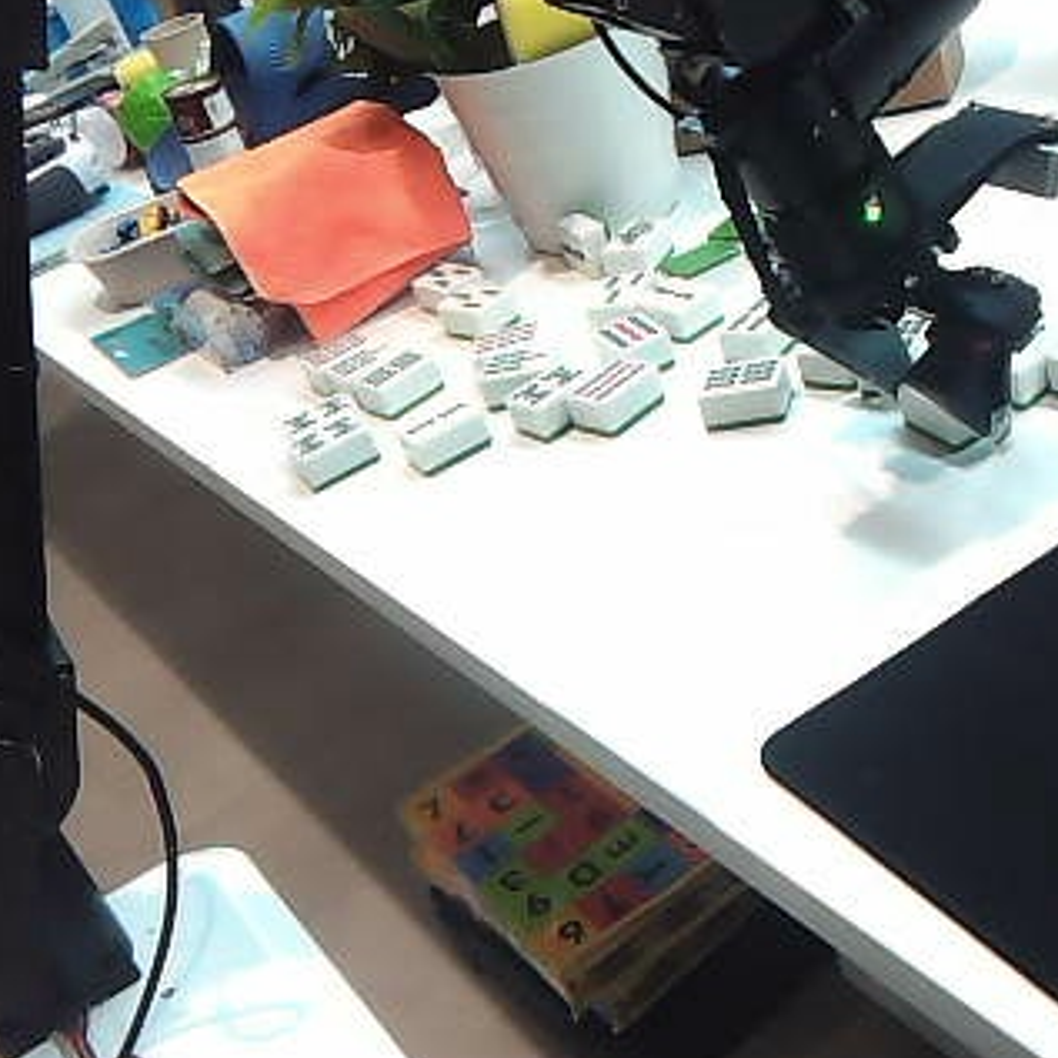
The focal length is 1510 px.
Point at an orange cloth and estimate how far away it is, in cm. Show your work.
Position in the image: (332, 211)
Edges: (245, 270), (421, 137)
Apparent size = √((421 − 245)² + (270 − 137)²) = 221 px
True size ≈ 15.5 cm
Depth = focal length × true size ÷ apparent size = 1510 × 15.5 ÷ 221 = 105.9 cm
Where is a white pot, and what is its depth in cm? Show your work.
Position in the image: (572, 141)
Edges: (540, 62), (594, 216)
Apparent size = √((594 − 540)² + (216 − 62)²) = 163 px
True size ≈ 10.6 cm
Depth = focal length × true size ÷ apparent size = 1510 × 10.6 ÷ 163 = 98.2 cm
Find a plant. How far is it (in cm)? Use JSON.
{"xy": [408, 8], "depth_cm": 95.2}
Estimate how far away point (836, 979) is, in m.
1.438
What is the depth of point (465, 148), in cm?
124.3
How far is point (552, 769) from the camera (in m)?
1.494
